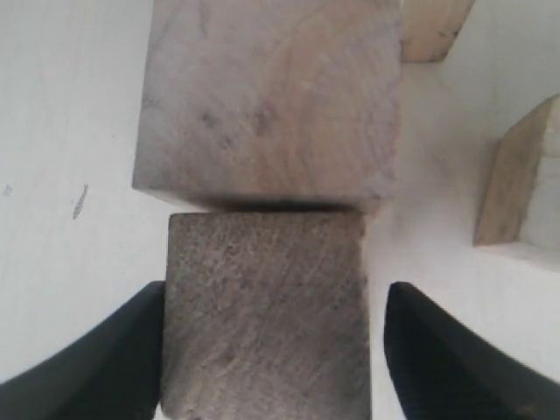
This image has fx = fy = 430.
Vertically, in the gripper's view, how far is the larger pale wooden cube at (267, 96) from the jaws' center line, in meters? Answer in a sentence. Shift 0.06 meters up to line up.
